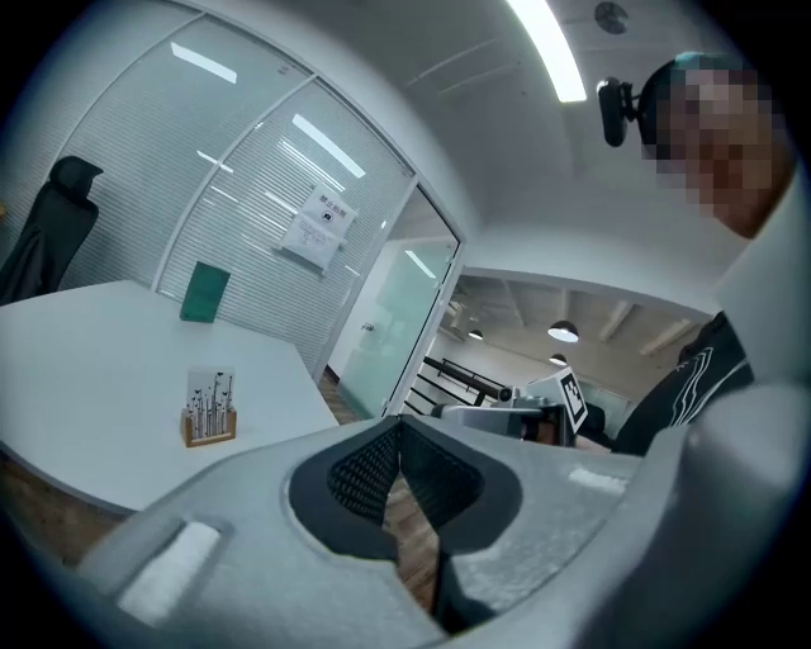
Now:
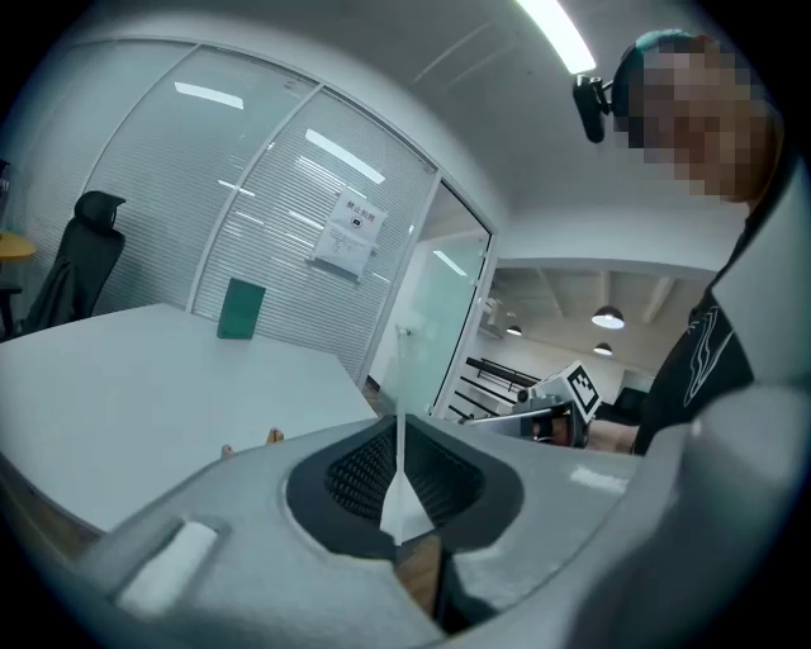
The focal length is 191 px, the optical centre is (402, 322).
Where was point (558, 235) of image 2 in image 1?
[522, 250]
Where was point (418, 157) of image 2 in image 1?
[399, 159]
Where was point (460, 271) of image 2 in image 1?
[429, 273]
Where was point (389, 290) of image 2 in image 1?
[353, 285]
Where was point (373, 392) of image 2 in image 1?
[332, 384]
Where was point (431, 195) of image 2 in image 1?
[405, 198]
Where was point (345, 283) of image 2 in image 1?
[310, 274]
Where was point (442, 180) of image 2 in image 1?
[418, 185]
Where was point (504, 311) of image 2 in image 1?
[468, 315]
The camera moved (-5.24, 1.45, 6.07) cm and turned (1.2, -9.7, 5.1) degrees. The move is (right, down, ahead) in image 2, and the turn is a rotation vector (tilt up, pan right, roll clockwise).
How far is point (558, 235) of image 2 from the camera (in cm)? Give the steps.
In image 1: (522, 250)
Lens distortion: too large to triangulate
Depth by eye: about 144.6 cm
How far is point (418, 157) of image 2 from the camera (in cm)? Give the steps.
In image 1: (399, 159)
Lens distortion: too large to triangulate
Depth by eye: about 124.9 cm
